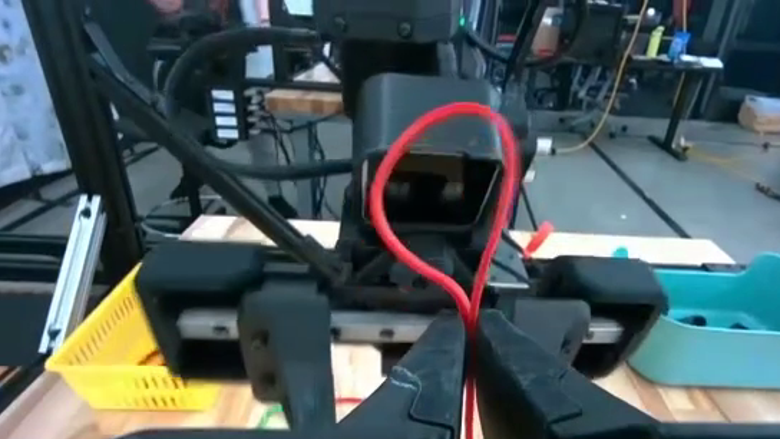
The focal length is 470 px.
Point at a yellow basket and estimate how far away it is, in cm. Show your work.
Location: (109, 343)
Endpoints: (90, 315), (191, 410)
Apparent size = sqrt((191 - 90)**2 + (410 - 315)**2) = 139 px
Actual size ~ 11.3 cm
Depth = focal length * actual size / apparent size = 470 * 11.3 / 139 = 38.2 cm
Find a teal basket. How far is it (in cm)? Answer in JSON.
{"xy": [769, 345], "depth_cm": 38.4}
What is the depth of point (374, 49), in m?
0.184
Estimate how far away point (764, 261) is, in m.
0.498
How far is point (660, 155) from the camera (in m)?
4.047
